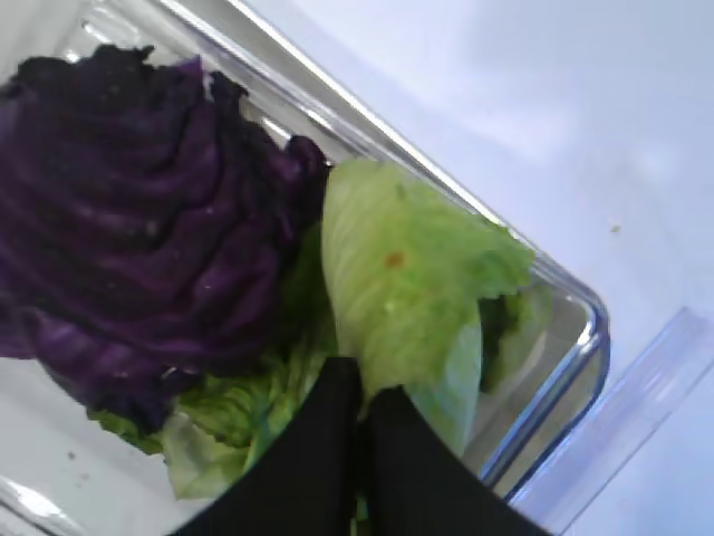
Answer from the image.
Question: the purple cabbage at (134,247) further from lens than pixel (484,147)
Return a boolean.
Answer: False

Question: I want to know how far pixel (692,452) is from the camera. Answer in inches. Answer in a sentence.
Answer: The camera is separated from pixel (692,452) by 8.0 inches.

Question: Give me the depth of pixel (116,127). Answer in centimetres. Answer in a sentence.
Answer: The camera sees pixel (116,127) at a depth of 14.5 centimetres.

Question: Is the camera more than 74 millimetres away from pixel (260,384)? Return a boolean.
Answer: True

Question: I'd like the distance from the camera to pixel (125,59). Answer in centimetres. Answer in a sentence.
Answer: Measured from the camera, pixel (125,59) is 15.3 centimetres away.

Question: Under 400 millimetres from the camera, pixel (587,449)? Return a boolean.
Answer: True

